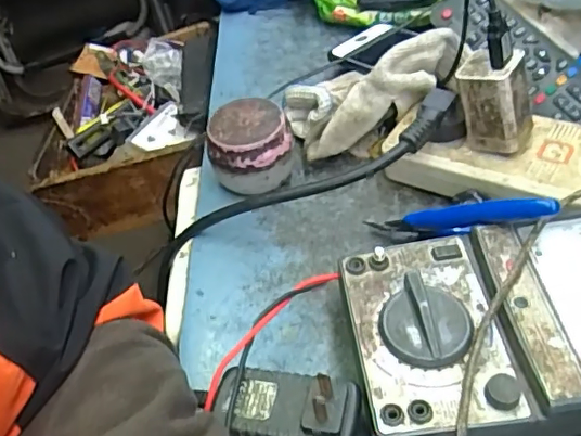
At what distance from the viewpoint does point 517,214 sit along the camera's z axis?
335 millimetres

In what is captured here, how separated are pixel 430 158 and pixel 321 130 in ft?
0.284

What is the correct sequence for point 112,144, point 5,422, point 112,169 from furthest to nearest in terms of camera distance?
point 112,144
point 112,169
point 5,422

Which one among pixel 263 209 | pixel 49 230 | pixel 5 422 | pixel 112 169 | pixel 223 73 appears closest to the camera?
pixel 5 422

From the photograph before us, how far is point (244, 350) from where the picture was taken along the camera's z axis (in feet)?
1.074

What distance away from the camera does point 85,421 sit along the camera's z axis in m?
0.256

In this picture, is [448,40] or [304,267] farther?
[448,40]

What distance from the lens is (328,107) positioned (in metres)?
0.458

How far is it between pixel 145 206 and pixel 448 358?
1.602 ft

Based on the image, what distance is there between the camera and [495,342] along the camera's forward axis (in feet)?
1.006

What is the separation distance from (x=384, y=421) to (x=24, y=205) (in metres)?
0.194

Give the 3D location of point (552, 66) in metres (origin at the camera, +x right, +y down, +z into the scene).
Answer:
(0.189, -0.109, 0.445)

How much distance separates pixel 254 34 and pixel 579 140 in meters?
0.349

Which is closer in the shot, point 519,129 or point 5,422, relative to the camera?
point 5,422

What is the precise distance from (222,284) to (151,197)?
1.108 ft

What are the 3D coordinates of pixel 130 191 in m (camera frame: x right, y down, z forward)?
(-0.184, -0.031, 0.701)

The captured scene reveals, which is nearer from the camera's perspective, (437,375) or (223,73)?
(437,375)

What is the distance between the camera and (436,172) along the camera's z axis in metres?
0.415

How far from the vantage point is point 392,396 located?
29.4 centimetres

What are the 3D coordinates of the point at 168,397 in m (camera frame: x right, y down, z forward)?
(-0.056, 0.082, 0.278)

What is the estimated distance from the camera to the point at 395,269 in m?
0.343

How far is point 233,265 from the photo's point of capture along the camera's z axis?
40.8 centimetres

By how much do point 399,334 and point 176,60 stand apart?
0.611 m
